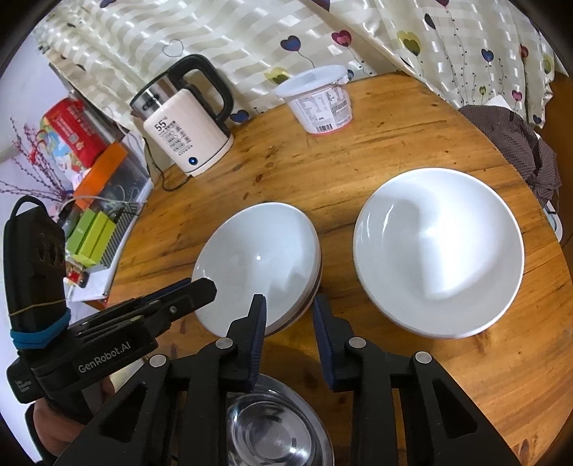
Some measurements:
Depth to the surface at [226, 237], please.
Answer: About 0.193 meters.
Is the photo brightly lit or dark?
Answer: The photo is brightly lit, and most objects are easy to see.
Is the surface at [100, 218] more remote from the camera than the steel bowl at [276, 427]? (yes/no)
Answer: Yes.
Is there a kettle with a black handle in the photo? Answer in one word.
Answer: Yes
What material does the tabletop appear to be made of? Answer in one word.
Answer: Wood
